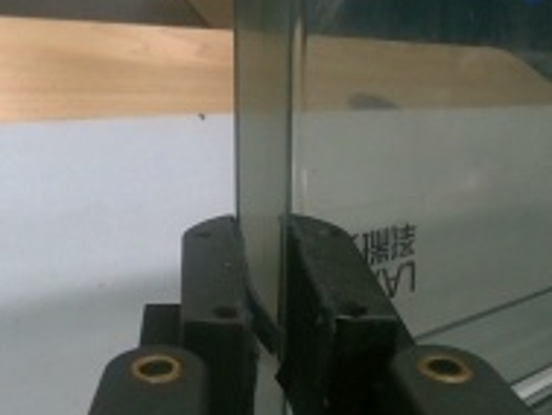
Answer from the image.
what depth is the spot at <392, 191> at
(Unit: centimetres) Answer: ~16.3 cm
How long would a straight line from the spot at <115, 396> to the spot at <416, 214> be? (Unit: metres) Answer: ~0.120 m
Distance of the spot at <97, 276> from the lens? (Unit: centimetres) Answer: ~16.6 cm
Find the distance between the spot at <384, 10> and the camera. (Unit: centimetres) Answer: ~14.8 cm
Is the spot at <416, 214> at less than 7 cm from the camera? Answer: no
